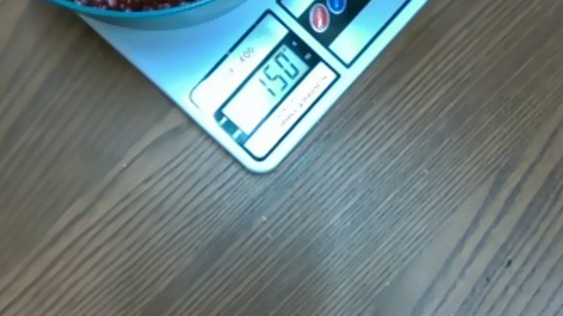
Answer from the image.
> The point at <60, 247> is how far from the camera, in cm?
31.8 centimeters
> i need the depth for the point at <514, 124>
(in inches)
13.0 inches
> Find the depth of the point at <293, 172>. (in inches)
12.8 inches
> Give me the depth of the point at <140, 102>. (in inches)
13.0 inches
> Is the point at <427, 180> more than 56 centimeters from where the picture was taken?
no
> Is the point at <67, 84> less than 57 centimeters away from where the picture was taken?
yes
